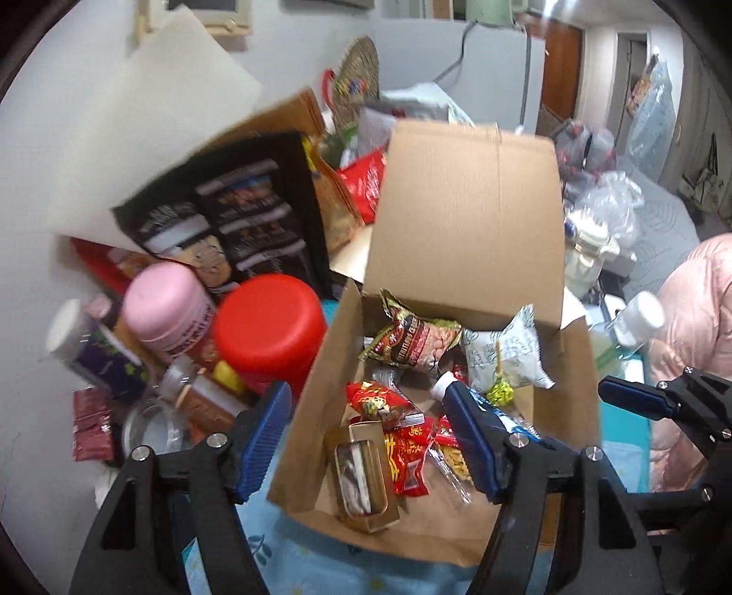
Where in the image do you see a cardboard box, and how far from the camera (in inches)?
column 466, row 219, 11.3 in

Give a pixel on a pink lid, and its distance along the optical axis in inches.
column 167, row 298, 9.5 in

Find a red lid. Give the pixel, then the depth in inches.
column 270, row 327, 8.3 in

